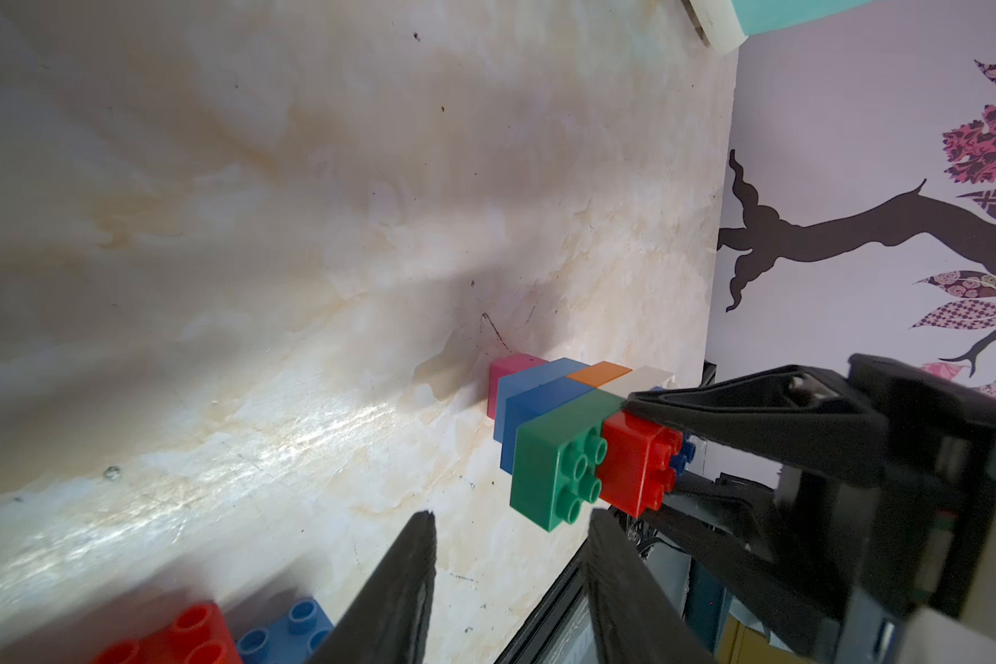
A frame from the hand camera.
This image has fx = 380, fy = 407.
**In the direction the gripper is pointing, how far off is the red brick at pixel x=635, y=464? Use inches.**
1.7 inches

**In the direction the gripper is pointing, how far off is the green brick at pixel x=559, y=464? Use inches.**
1.3 inches

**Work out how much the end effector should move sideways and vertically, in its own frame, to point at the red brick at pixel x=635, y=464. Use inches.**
1.9 inches to the right, then 0.9 inches down

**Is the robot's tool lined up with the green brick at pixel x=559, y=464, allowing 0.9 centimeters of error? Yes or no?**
No

